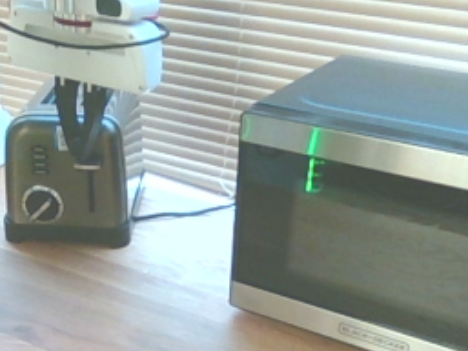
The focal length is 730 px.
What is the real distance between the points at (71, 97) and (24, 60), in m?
0.07
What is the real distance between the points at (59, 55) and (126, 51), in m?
0.09
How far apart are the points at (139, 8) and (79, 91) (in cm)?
15.1
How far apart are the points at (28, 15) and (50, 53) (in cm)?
4.9
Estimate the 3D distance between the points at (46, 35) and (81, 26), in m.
0.06
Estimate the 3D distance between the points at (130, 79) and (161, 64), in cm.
3.7
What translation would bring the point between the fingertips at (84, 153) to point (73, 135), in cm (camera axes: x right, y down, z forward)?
-1.2, -2.0, -1.1
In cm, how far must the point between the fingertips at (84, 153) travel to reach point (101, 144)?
2.6
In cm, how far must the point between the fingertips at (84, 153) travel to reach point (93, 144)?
3.1
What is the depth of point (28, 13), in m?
0.83
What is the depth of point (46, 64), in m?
0.84
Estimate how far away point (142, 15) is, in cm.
75.7
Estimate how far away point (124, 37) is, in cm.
77.4
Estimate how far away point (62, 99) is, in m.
0.86
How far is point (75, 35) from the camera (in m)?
0.81
